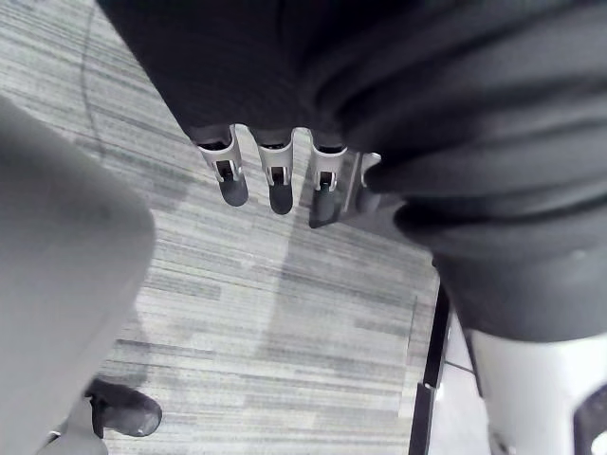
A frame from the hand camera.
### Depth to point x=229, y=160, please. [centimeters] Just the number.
14.4

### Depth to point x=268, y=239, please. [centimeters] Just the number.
67.2

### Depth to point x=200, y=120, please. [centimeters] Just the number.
10.7

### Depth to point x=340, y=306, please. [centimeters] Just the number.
74.1

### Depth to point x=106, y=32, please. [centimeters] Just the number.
56.4

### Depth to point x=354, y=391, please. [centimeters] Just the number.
75.2

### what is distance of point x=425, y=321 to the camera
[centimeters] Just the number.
84.5

